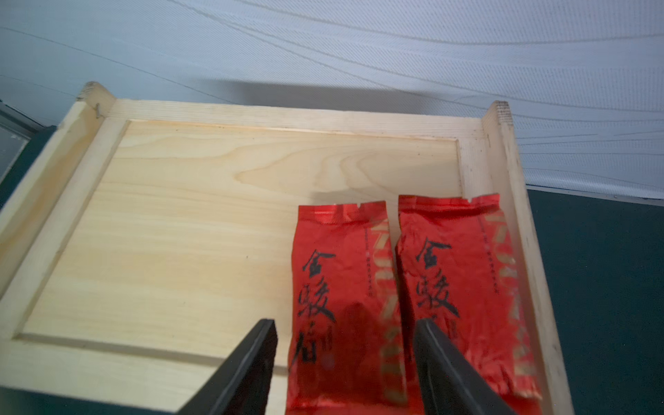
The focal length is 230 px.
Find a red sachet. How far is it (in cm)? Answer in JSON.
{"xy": [347, 370], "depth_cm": 9.6}
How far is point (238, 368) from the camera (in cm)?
7.4
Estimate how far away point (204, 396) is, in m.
0.07
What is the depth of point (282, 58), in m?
0.27
